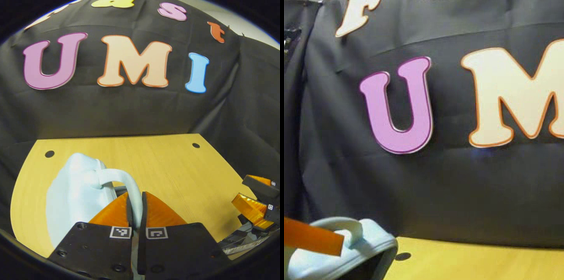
Prompt: Which of the point at (x=456, y=247) or the point at (x=295, y=103) is the shorter distance from the camera?
Response: point at (x=456, y=247)

Prompt: Where along the depth axis is the point at (x=494, y=178), counting from the camera, in centimetres? Leave out the unit.
Response: 72.4

Prompt: Can you tell how far the point at (x=466, y=216) is from the camera, in centimetres? Leave out the unit.
Response: 76.8

Prompt: Need depth of the point at (x=515, y=45) from the camera. (in centimetres) Leave out the unit.
Response: 71.0

